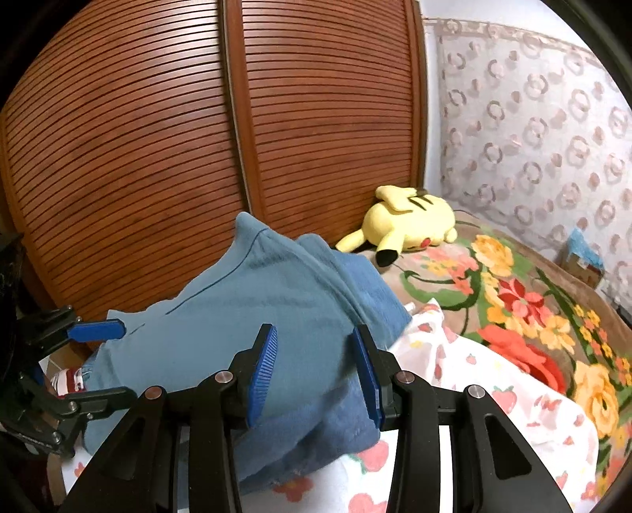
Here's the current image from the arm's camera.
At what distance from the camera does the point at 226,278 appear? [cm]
18 cm.
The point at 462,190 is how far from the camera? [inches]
59 in.
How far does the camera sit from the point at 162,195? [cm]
49 cm.
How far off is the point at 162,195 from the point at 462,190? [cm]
182 cm.
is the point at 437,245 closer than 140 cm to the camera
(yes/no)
Yes.
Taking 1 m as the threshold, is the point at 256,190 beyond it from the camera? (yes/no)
No.
